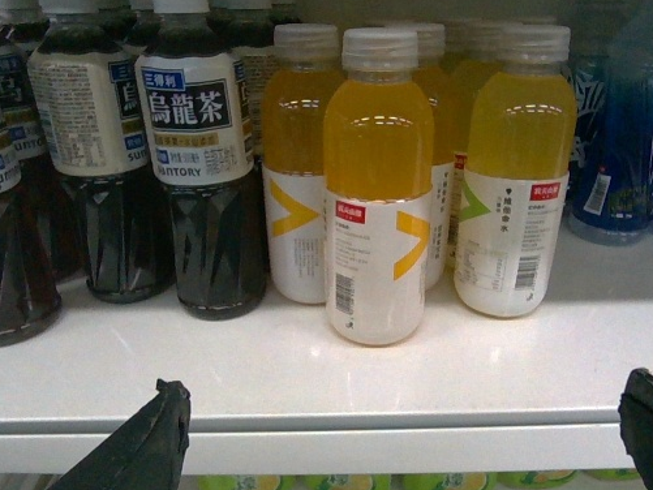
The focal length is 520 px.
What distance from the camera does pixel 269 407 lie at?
0.29 meters

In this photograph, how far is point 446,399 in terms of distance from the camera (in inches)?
11.41

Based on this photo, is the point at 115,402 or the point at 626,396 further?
the point at 115,402

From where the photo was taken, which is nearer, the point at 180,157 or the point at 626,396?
the point at 626,396

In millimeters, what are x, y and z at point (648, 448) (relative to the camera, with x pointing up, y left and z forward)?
(-36, -56, 85)

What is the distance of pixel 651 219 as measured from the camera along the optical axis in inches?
17.98

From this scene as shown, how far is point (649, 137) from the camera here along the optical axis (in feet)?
1.40

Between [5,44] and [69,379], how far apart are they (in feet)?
0.73

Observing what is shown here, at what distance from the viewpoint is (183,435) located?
98 millimetres

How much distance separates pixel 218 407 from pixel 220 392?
0.43 inches

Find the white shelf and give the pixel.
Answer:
(357, 402)

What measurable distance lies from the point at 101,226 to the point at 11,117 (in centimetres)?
9.4

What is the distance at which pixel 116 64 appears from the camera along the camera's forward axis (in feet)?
1.08

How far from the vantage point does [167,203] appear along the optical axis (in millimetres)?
340

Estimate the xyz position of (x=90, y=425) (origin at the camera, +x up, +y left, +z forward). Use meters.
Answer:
(-0.101, 0.131, 0.290)

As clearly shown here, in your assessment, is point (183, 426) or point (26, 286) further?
point (26, 286)

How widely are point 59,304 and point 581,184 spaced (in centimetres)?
45.0

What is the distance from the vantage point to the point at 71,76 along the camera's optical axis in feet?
1.04
